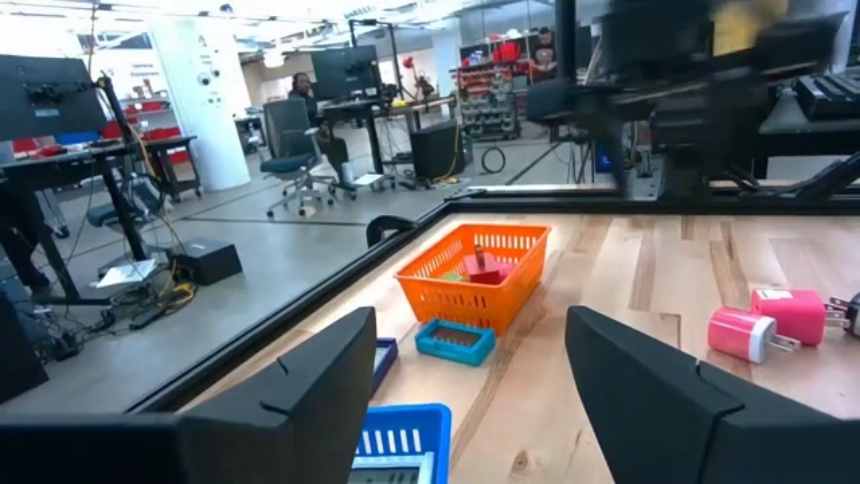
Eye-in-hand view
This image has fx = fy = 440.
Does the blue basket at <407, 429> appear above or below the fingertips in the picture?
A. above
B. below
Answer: B.
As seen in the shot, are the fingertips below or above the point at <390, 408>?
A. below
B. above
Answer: B.
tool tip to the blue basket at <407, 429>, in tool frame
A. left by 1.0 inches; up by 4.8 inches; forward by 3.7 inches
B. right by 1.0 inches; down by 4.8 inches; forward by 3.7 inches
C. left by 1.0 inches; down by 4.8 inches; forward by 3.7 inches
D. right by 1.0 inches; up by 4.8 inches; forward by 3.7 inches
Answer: C.
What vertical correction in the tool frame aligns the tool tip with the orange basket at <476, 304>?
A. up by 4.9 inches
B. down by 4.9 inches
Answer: B.
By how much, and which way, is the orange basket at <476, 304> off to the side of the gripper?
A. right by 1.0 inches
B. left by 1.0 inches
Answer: A.
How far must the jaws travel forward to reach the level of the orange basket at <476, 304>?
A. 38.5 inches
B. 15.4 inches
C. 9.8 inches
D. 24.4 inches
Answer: C.
